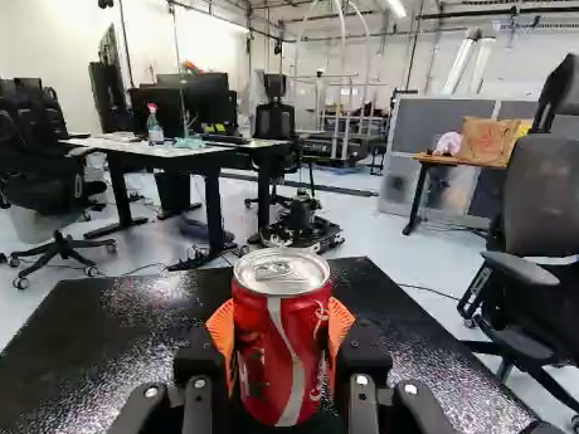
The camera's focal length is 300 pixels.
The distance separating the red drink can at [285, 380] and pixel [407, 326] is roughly 0.7 ft.
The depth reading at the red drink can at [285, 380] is 0.5 ft.
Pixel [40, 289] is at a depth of 5.7 ft.
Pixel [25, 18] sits 15.0 ft from the camera.
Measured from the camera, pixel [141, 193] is 12.7 ft away.
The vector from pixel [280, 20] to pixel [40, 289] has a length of 24.6 ft.
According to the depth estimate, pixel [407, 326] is 1.1 ft from the camera.
